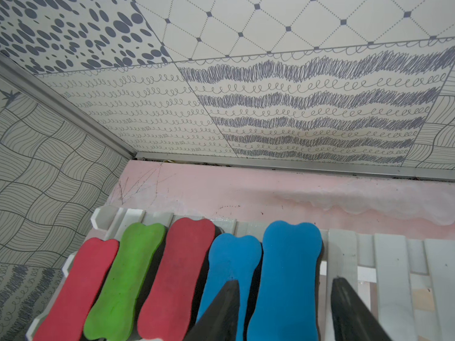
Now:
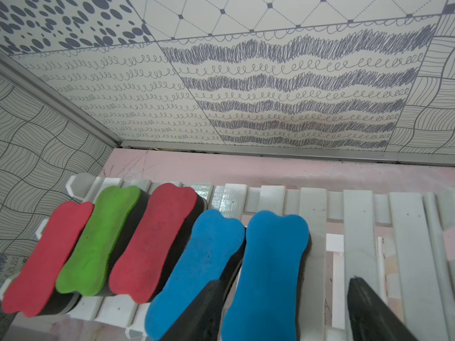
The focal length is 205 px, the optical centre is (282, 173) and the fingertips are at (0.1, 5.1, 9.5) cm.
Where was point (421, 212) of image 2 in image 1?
out of view
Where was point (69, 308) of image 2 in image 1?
out of view
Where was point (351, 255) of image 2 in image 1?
[386, 309]
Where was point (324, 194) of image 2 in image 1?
[353, 236]
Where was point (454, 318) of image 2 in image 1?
out of view
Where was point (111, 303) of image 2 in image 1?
out of view
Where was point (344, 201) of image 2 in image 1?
[376, 246]
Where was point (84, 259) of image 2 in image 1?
[111, 303]
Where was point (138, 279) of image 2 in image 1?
[167, 321]
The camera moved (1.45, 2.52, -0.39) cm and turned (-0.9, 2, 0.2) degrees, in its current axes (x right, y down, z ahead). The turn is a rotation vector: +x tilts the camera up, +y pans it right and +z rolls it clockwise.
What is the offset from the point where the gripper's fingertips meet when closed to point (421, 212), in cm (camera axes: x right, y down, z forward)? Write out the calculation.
In image 1: out of view, so can't triangulate
Depth by eye ≈ 13.2 cm
Right of the camera = (x − centre x) × depth ÷ focal length = (421 − 282) × 13.2 ÷ 205 = 9.0 cm
Down from the camera = (y − centre y) × depth ÷ focal length = (212 − 173) × 13.2 ÷ 205 = 2.5 cm
Offset = (right, down, depth) − fingertips = (9.0, 2.5, 13.2) − (0.1, 5.1, 9.5) = (8.9, -2.6, 3.7) cm
Between the fingers? no
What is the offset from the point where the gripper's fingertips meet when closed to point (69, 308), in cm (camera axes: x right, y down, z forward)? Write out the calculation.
In image 1: out of view, so can't triangulate
Depth by eye ≈ 14.2 cm
Right of the camera ≈ -14.8 cm
Down from the camera ≈ 8.8 cm
Offset = (right, down, depth) − fingertips = (-14.8, 8.8, 14.2) − (0.1, 5.1, 9.5) = (-14.9, 3.7, 4.7) cm
Between the fingers? no
